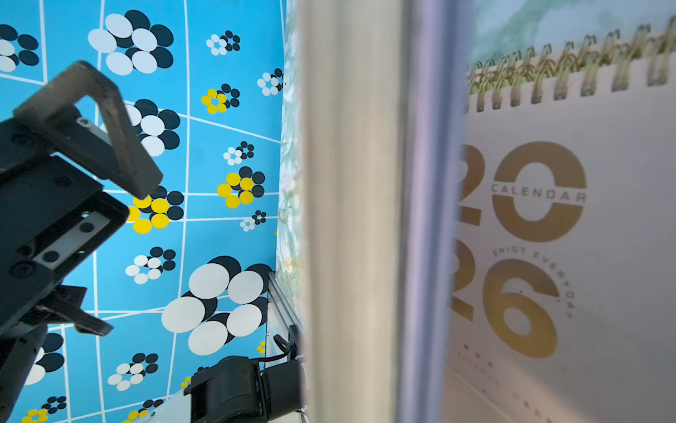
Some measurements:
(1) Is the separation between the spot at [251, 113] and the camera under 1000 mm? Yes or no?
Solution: Yes
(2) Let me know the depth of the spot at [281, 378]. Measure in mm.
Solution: That's 389 mm.
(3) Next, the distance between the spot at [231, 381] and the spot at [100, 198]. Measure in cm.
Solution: It comes to 27.2 cm.
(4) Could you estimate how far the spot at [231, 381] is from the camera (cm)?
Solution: Roughly 36.2 cm from the viewpoint.
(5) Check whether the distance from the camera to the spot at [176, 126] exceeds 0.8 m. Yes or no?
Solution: No
